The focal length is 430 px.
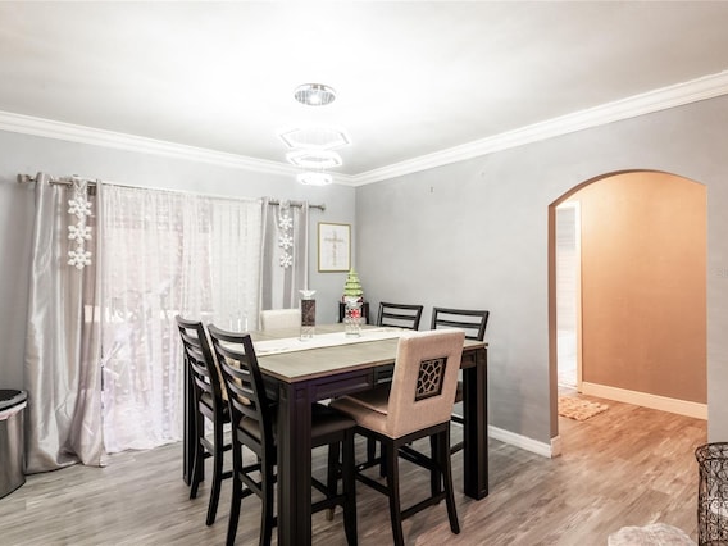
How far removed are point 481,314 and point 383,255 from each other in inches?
71.5

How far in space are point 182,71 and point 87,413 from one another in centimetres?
255

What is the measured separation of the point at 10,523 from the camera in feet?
7.78

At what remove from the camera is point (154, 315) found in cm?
356

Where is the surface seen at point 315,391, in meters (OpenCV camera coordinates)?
(-0.22, 0.54, 1.97)

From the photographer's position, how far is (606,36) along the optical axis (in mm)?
2109

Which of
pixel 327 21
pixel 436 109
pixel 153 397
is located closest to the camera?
pixel 327 21

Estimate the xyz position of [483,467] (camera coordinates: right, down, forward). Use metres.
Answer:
(0.74, 1.20, 2.70)

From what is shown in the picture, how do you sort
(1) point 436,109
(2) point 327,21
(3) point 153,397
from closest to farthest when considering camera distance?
(2) point 327,21 → (1) point 436,109 → (3) point 153,397

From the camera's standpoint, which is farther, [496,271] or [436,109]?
[496,271]

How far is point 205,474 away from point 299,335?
45.5 inches

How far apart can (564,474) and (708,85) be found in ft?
8.51

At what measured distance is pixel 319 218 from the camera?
188 inches

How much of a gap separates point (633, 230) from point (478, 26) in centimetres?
349

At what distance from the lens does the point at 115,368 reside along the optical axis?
339 centimetres

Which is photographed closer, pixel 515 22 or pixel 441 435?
pixel 515 22

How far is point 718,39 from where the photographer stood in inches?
84.7

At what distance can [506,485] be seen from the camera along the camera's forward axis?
2.85 m

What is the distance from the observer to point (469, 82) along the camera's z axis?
2575 millimetres

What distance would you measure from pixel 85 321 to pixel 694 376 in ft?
17.5

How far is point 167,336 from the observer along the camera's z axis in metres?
3.62

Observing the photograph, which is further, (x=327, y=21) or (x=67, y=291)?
(x=67, y=291)

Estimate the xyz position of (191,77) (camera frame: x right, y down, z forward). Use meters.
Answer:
(-0.99, -1.12, 2.46)
